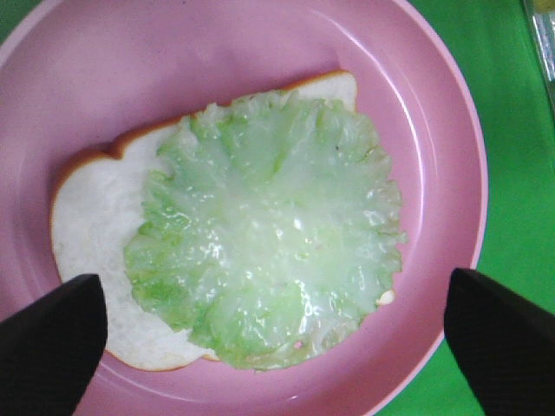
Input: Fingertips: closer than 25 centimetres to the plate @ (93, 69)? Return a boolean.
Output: true
